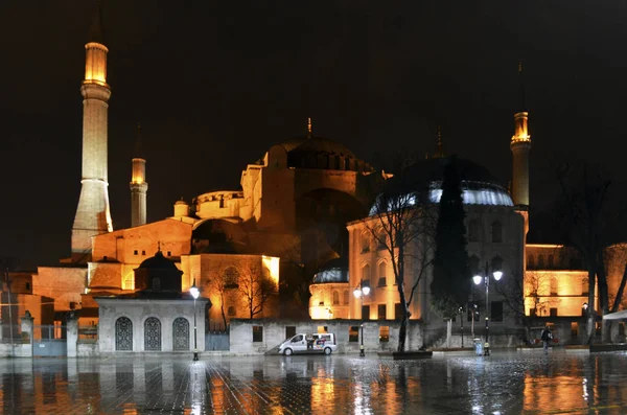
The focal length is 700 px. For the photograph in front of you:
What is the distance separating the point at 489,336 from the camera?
42594 millimetres

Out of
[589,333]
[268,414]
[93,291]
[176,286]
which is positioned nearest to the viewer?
[268,414]

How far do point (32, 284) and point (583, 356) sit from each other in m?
51.4

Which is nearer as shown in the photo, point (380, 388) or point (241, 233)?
point (380, 388)

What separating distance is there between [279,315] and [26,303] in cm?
2229

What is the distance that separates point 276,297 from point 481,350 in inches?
1314

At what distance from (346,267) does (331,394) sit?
42.9m

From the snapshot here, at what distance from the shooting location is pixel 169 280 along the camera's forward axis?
52.8 meters

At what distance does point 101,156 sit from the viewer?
67.1 m

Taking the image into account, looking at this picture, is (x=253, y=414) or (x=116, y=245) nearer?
(x=253, y=414)

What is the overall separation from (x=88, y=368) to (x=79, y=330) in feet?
26.6

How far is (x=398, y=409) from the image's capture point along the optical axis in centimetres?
1265

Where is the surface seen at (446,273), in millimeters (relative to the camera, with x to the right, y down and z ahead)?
(7703, 3806, 40406)

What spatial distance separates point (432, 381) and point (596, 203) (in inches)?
841

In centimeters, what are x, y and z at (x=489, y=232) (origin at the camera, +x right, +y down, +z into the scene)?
(1154, 164, 4581)

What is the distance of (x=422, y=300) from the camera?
43.8 m

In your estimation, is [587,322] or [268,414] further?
[587,322]

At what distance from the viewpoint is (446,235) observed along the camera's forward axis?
1606 inches

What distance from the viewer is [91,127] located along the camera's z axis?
66.0 metres

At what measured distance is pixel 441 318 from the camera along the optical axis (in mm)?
42250

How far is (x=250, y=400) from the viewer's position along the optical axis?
1440 centimetres

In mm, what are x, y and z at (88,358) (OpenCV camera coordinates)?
(-10104, 6752, 31359)

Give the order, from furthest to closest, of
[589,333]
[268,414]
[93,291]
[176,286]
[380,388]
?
[93,291]
[176,286]
[589,333]
[380,388]
[268,414]
